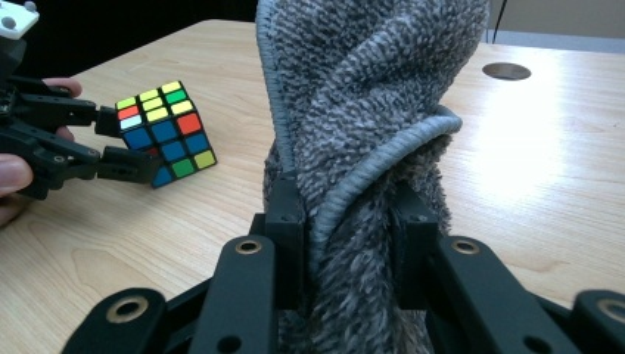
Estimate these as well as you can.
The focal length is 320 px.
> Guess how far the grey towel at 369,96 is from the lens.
0.086 m
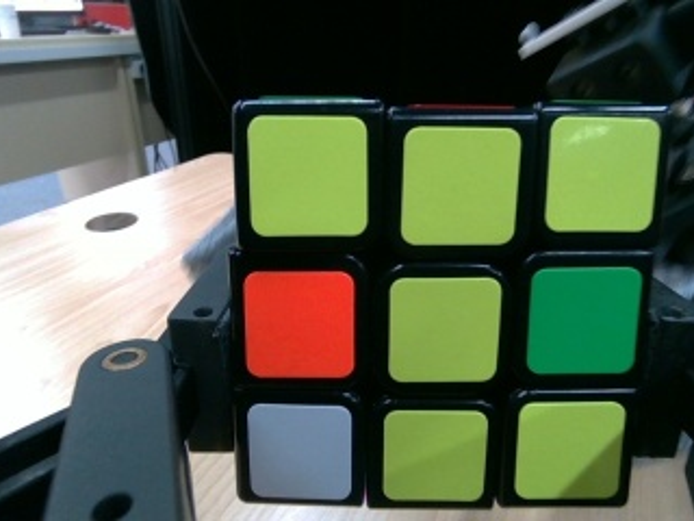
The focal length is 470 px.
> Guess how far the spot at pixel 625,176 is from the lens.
0.067 m
